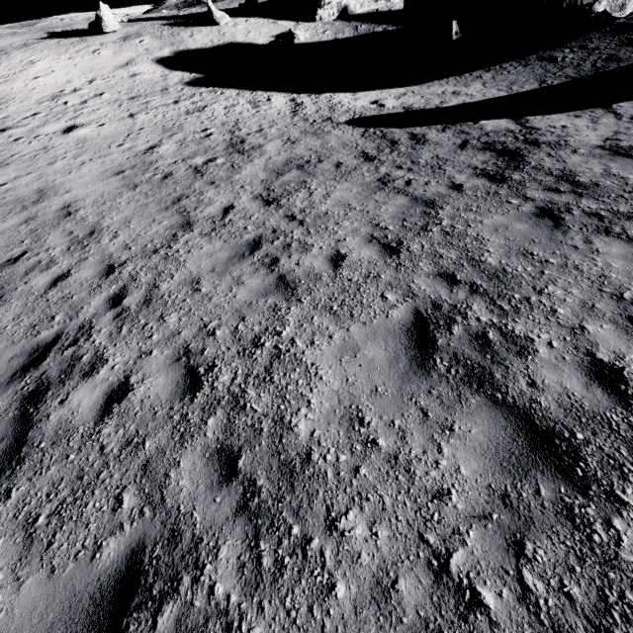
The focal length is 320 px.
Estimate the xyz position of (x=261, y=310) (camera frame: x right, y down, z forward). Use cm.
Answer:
(-89, -10, 511)

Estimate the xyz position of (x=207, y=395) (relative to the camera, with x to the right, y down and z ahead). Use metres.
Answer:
(-1.37, 0.99, 3.97)

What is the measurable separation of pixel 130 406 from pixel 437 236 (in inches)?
227

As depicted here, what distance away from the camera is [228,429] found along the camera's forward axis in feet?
11.7

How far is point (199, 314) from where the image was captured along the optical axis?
5.25 m

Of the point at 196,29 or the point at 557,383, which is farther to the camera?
the point at 196,29

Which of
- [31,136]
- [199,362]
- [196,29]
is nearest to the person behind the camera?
[199,362]

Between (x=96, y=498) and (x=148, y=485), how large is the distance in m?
0.54

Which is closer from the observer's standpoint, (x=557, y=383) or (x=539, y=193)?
(x=557, y=383)

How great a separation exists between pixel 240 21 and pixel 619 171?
35.4 metres

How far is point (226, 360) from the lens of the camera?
4.36 m

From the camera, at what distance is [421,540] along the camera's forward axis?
257 centimetres

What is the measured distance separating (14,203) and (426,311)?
12.8 meters

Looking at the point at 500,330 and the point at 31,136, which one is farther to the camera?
the point at 31,136

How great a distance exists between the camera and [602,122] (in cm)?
1007

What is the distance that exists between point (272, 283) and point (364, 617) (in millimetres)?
4496

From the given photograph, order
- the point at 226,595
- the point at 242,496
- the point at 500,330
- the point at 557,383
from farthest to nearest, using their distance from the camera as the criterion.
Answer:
1. the point at 500,330
2. the point at 557,383
3. the point at 242,496
4. the point at 226,595

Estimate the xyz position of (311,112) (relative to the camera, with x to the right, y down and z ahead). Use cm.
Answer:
(-29, -1074, 1664)

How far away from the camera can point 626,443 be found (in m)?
2.87

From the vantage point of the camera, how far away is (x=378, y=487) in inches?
114

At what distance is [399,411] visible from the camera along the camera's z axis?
345cm

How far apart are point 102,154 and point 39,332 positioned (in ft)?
35.4

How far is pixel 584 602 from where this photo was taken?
217cm
